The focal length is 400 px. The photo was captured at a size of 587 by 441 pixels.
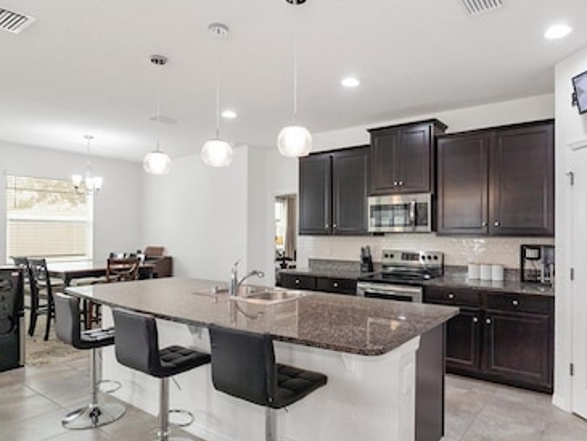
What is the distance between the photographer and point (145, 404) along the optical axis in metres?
3.23

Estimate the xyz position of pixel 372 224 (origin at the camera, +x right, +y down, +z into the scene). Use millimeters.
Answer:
(972, 58, 4776)

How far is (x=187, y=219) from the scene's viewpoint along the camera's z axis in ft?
24.5

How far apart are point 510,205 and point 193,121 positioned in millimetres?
3863

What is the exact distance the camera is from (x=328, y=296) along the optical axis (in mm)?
2919

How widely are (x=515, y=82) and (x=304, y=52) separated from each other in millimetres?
1997

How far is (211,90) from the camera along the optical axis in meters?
4.16

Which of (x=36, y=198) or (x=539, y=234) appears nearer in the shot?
(x=539, y=234)

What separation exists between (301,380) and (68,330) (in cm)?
180

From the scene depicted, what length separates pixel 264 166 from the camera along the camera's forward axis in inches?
264

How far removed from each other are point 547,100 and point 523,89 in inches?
14.6

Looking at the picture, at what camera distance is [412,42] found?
2.93 metres

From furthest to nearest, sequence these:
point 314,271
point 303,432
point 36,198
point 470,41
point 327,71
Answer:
point 36,198 > point 314,271 > point 327,71 > point 470,41 > point 303,432

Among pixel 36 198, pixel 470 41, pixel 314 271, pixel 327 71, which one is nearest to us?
pixel 470 41

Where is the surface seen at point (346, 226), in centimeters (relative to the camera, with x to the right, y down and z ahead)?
(71, 8, 510)

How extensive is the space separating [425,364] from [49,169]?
721cm

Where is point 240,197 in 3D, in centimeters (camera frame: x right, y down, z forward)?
(-79, -35, 649)

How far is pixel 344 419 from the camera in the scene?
2.02m

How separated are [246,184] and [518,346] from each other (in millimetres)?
4410

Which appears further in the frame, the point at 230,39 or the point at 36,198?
the point at 36,198

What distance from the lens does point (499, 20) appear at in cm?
255

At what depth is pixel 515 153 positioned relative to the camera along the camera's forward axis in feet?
12.1

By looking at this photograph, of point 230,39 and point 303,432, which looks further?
point 230,39
